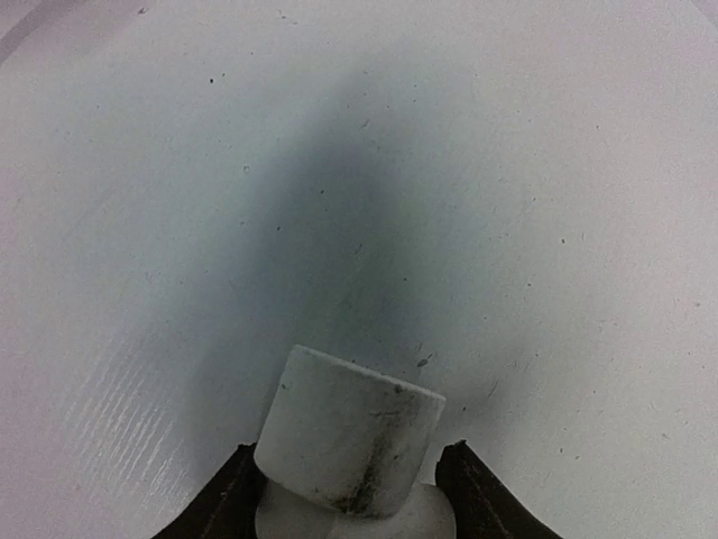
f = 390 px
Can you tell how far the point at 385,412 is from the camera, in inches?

about 3 in

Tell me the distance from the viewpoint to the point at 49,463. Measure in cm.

about 9 cm

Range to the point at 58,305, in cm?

about 10 cm

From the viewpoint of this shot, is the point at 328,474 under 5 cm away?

no

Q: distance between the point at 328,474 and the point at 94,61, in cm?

about 16 cm

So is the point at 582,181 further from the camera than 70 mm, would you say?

yes

